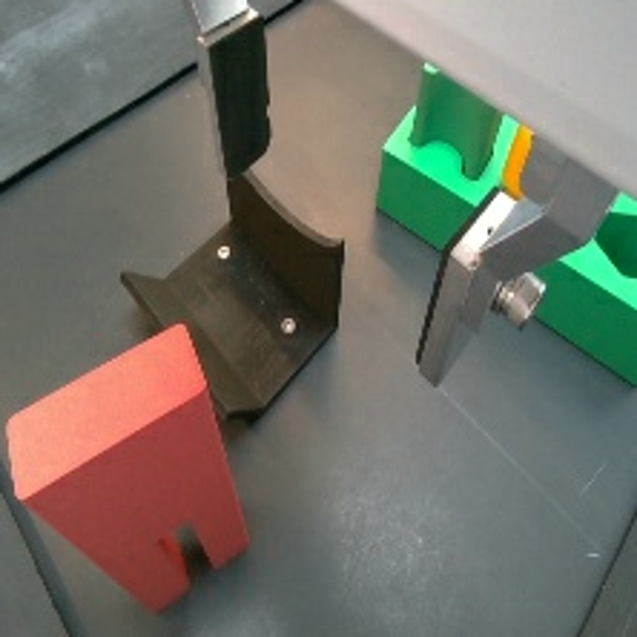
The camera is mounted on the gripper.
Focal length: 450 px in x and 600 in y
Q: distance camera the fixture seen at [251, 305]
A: 345 millimetres
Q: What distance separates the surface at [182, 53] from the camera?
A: 478 millimetres
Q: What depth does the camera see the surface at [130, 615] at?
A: 255 millimetres
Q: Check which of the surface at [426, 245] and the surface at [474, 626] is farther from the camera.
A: the surface at [426, 245]
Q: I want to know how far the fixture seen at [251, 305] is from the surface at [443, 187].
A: 163 millimetres
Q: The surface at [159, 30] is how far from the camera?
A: 467 millimetres
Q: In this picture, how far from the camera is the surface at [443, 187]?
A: 348 millimetres
